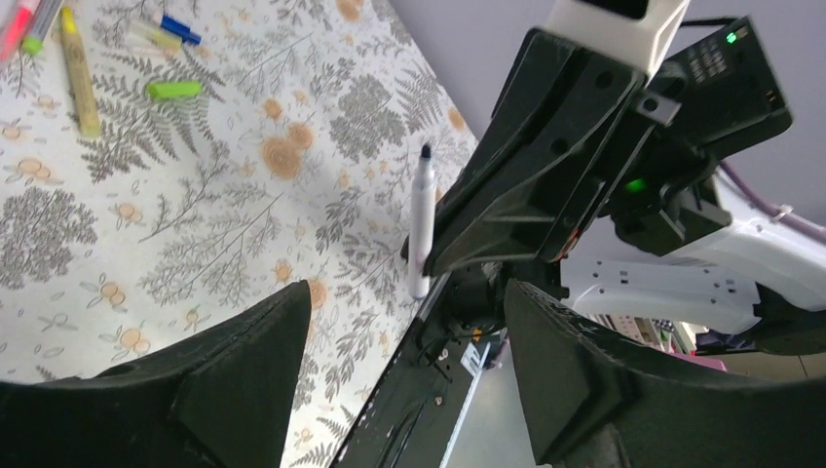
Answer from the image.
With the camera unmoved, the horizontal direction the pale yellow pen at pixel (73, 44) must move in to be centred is right.
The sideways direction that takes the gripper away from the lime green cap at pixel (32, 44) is right.
